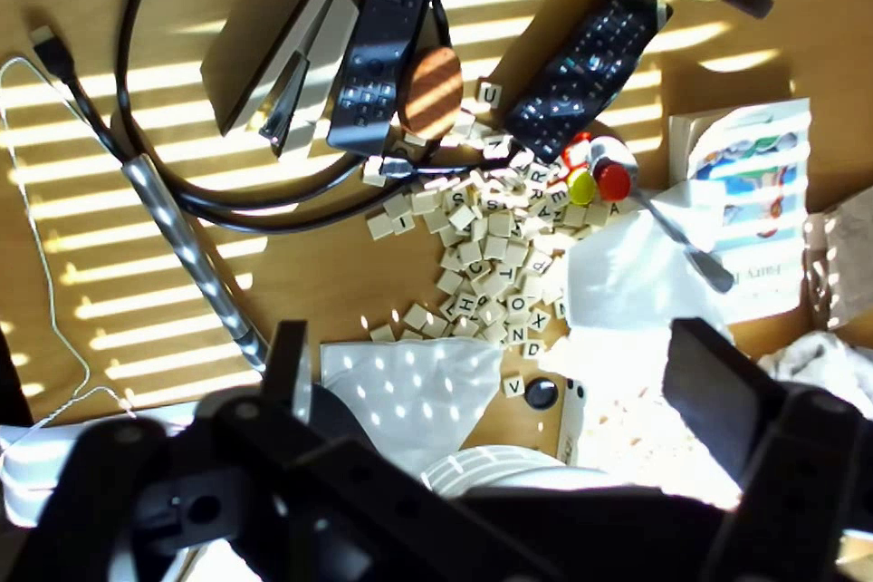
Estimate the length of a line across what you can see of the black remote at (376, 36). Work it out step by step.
True span ≈ 4.6 cm
Opposite edges: (354, 30), (412, 46)
Apparent span = √((412 − 354)² + (46 − 30)²) = 60 px
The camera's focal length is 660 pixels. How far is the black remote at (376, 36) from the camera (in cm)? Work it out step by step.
Depth = focal length × true span / apparent span = 660 × 4.6 / 60 = 50.6 cm
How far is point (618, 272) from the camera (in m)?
0.539
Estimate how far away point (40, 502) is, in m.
0.534
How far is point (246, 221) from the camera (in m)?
0.533
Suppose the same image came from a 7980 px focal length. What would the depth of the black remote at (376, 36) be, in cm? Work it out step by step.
Depth = focal length × true span / apparent span = 7980 × 4.6 / 60 = 611.8 cm
